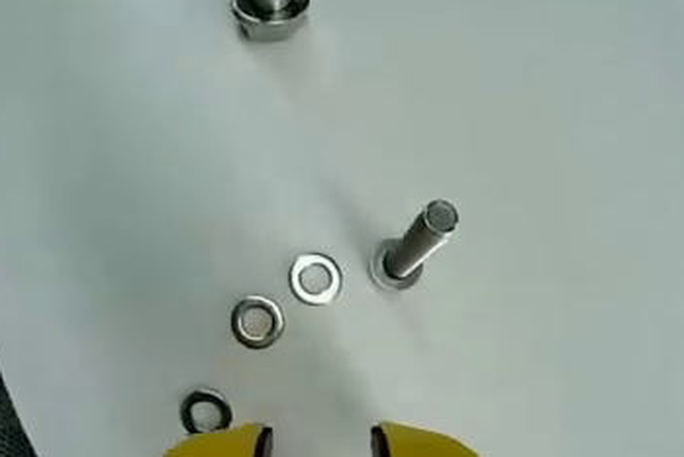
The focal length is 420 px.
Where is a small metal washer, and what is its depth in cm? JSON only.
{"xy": [304, 263], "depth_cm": 15.6}
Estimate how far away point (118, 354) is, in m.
0.15
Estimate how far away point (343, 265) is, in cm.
15.6
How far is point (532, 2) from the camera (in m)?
0.20
